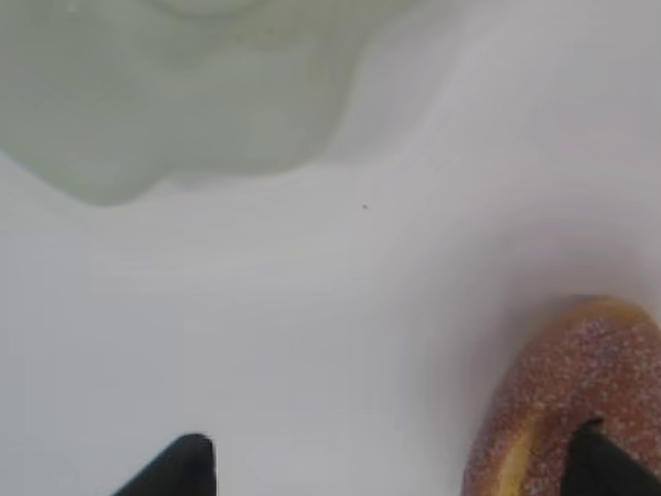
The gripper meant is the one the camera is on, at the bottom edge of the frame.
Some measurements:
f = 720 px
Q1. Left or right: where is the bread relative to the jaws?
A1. Easy: right.

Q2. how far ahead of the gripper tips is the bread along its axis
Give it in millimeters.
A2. Around 91 millimetres forward.

